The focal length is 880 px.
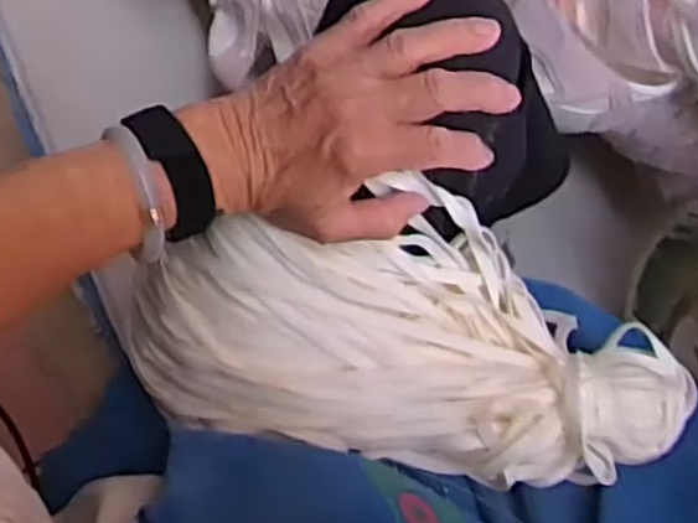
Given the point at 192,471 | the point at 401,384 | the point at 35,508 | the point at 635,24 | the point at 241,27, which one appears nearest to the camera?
the point at 35,508

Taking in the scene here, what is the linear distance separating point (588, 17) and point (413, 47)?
10.81 inches

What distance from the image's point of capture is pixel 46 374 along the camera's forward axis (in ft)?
3.11

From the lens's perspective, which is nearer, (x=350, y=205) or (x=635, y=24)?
(x=350, y=205)

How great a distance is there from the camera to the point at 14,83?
0.92 meters

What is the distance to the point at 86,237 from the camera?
1.243ft

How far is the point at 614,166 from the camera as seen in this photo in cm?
89.0

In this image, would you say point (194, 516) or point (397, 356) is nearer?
point (194, 516)

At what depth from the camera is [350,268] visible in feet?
1.52

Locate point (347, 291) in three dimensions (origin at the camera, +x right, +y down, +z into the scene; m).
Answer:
(-0.001, 0.016, 0.468)

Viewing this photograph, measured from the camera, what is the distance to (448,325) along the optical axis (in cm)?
49.7

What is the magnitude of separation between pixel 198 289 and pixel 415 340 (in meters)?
0.12

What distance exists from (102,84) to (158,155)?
0.58 meters

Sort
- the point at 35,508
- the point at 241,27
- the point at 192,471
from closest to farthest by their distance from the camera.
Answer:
the point at 35,508
the point at 192,471
the point at 241,27

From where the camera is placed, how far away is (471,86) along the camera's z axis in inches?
16.57

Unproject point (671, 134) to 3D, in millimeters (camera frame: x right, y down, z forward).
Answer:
(271, -107, 752)

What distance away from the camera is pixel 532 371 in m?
0.52

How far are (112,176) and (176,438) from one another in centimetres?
12.3

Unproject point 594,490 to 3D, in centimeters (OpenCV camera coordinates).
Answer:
(15.1, 14.1, 54.9)

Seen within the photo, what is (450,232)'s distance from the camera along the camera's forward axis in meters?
0.48

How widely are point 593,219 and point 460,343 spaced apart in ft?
1.54

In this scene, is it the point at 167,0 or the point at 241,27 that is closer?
the point at 241,27

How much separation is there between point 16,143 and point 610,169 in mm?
624
